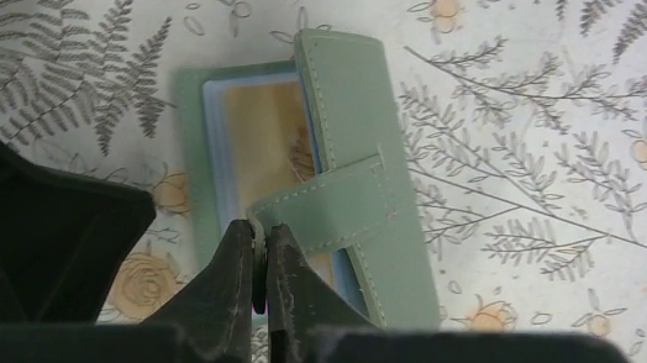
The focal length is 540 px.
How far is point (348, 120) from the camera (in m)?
0.176
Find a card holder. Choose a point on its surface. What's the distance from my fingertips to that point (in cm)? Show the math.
Where the fingertips would meet: pixel (262, 237), depth ≈ 14.9 cm
Card holder: pixel (350, 211), depth ≈ 16.3 cm
Forward = object depth − fingertip depth = 16.3 − 14.9 = 1.4 cm
Right of the fingertips ≈ 2.7 cm
Down from the fingertips ≈ -0.6 cm
Straight-line distance = √(forward² + right² + down²) = √(1.4² + 2.7² + (-0.6)²) = 3.1 cm
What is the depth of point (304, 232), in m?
0.152
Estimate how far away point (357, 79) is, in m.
0.188
